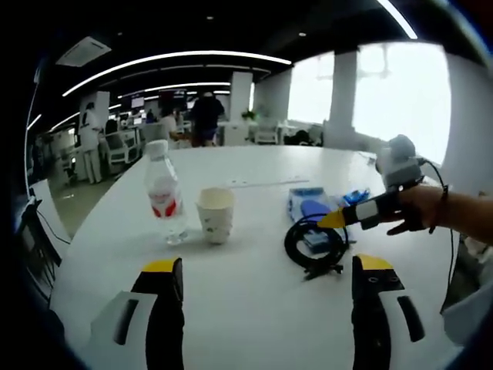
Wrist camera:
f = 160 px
Prompt: What is the length of the paper cup near column 216, row 200 at its widest or tallest, whichever is longer?
a: 14.5 centimeters b: 6.4 centimeters c: 4.2 centimeters d: 9.6 centimeters
Response: d

Prompt: In this picture, how far from the camera is the paper cup near column 216, row 200?
a: 19.5 centimeters b: 28.1 centimeters
Response: b

